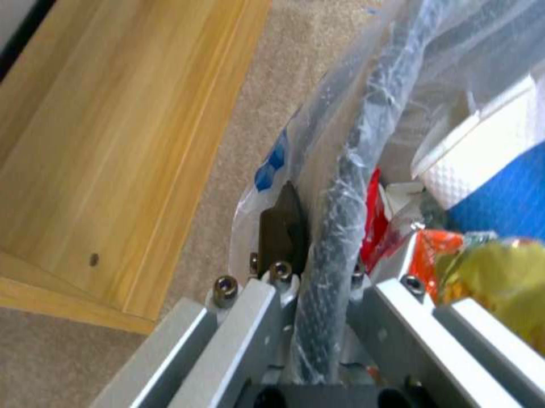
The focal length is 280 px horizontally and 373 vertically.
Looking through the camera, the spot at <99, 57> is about 48.1 cm away.
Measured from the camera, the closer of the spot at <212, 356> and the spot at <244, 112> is the spot at <212, 356>.
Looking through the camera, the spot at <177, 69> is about 45.8 cm away.
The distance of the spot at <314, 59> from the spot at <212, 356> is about 56.1 cm.
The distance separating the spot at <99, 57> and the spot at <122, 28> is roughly 6.1 cm.
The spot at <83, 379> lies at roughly 40.0 cm from the camera.
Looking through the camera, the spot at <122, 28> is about 50.1 cm away.
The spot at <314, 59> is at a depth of 55.9 cm.
